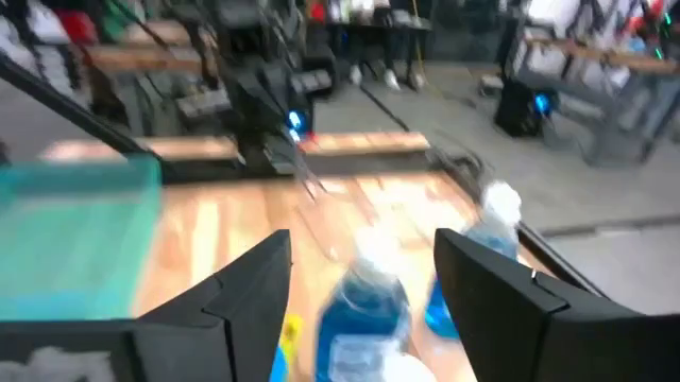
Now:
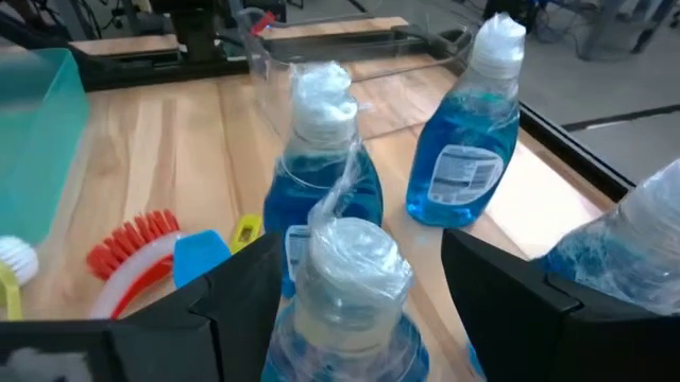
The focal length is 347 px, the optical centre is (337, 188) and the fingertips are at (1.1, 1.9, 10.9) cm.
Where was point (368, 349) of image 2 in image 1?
out of view
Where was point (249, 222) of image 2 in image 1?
[293, 322]
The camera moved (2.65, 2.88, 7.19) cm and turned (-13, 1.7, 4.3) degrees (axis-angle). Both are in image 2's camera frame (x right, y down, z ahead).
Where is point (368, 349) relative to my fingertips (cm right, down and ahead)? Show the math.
Match in image 1: out of view, so can't triangulate
Depth by eye ≈ 9.6 cm
Right of the camera = (x - centre x) × depth / focal length = (368 - 337) × 9.6 / 347 = 0.9 cm
Down from the camera = (y - centre y) × depth / focal length = (349 - 188) × 9.6 / 347 = 4.5 cm
Offset = (right, down, depth) - fingertips = (0.9, 4.5, 9.6) - (1.1, 1.9, 10.9) = (-0.2, 2.6, -1.3) cm
Between the fingers? no
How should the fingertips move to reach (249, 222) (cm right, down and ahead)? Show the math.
Match in image 1: (293, 322)
Lens distortion: small
With the camera's turn undone = (293, 322) rotated by (13, -1.7, -4.3) degrees = (292, 241)
Parallax in x = 292 - 249 = 43 px
Pixels from centre = 292 - 337 = -45 px
Depth = (focal length × move right - pixels from centre × move ahead) / parallax = (347 × 2.65 - (-45) × 7.19) / 43 = (919.55 - (-323.55)) / 43 = 1243.1 / 43 = 28.9 cm
Right of the camera = (x - centre x) × depth / focal length = (249 - 337) × 28.9 / 347 = -7.3 cm
Down from the camera = (y - centre y) × depth / focal length = (222 - 188) × 28.9 / 347 = 2.8 cm
Offset = (right, down, depth) - fingertips = (-7.3, 2.8, 28.9) - (1.1, 1.9, 10.9) = (-8.4, 0.9, 18.0) cm
Between the fingers? no
